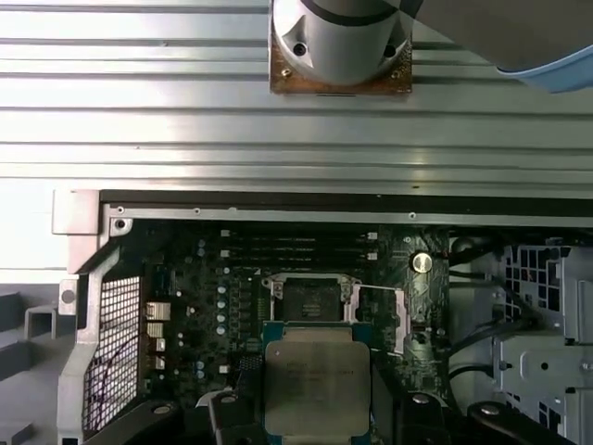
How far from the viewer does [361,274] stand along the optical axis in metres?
0.378

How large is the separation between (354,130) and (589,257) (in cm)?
24.7

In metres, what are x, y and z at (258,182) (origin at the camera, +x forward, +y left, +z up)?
(0.410, 0.041, 0.049)

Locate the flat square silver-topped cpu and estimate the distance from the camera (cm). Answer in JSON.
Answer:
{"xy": [318, 386], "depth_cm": 14.8}

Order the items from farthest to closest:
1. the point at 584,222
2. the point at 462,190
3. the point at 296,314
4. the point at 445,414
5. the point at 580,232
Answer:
the point at 462,190 > the point at 296,314 > the point at 580,232 > the point at 584,222 > the point at 445,414

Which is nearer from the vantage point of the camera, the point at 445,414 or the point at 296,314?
the point at 445,414

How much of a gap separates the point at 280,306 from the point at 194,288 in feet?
0.299

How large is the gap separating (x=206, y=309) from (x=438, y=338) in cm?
24.1

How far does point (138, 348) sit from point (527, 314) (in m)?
0.366

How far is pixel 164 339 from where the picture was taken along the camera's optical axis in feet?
1.192

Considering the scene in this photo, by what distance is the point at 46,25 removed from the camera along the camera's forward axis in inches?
16.54

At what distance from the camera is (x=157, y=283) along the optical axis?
14.56 inches

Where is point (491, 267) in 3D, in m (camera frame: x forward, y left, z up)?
(0.396, -0.213, -0.045)

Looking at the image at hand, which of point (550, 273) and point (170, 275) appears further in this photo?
point (170, 275)

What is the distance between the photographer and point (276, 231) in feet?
1.254

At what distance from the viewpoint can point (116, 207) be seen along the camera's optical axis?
23.6 cm

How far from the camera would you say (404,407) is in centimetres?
10.8

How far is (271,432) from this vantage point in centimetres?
14.8
